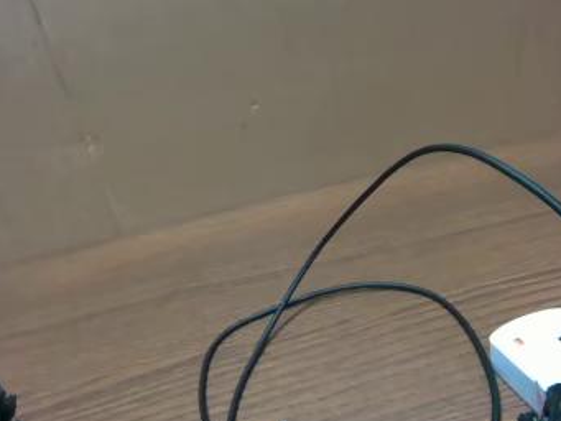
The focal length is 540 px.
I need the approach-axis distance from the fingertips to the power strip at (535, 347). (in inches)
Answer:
Approximately 6.8 inches
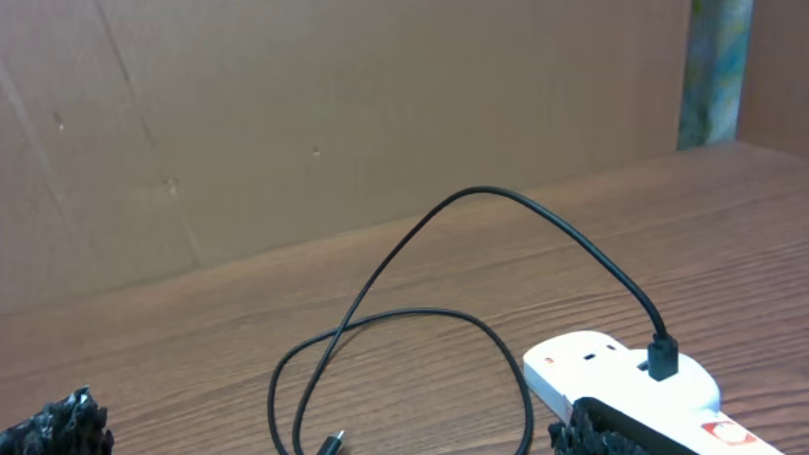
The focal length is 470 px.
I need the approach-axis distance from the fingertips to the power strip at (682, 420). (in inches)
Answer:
Approximately 4.0 inches
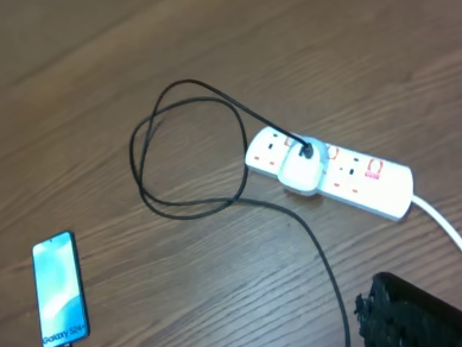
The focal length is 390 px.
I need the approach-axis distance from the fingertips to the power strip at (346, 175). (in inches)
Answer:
Approximately 13.8 inches
